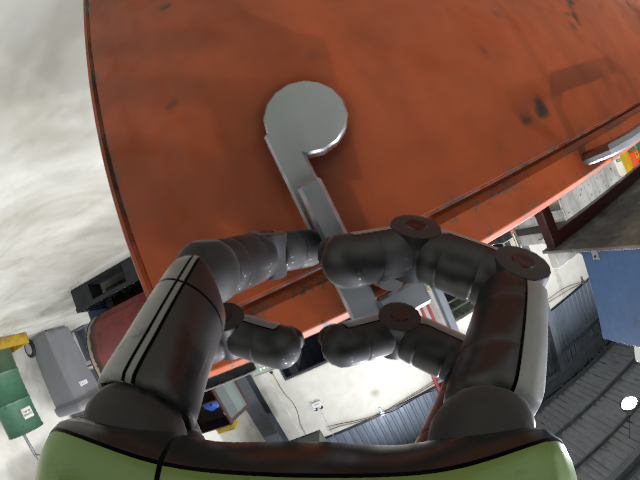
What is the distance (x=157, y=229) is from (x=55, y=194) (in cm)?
90.8

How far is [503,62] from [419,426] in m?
9.359

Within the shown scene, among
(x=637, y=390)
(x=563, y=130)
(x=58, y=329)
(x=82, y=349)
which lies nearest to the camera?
(x=563, y=130)

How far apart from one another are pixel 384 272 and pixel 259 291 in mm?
98

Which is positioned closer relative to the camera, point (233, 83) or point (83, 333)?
point (233, 83)

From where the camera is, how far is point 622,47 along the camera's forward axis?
0.183 m

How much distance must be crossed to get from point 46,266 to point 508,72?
5.675ft

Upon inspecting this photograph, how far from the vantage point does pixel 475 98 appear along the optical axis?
177 millimetres

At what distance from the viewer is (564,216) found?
6.061 feet

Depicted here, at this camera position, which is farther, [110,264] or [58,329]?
[58,329]

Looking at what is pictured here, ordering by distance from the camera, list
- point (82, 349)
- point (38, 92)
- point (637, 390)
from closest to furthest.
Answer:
point (38, 92) < point (82, 349) < point (637, 390)

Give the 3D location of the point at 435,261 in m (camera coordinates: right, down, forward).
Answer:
(0.032, 0.006, 0.085)

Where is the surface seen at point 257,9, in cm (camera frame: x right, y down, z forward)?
(-4.4, -16.3, 18.2)

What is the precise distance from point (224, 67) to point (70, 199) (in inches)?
38.33

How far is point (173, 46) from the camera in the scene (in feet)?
0.593

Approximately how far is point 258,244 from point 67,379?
346.1cm

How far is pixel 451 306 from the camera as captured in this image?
10.670 meters

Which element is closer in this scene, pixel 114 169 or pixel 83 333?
pixel 114 169

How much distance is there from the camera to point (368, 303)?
14.9 cm

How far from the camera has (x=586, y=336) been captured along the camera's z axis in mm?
7524

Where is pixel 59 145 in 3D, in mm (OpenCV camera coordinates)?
(-634, -230, 570)

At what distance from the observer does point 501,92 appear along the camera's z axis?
0.177 metres

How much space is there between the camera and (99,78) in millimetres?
180
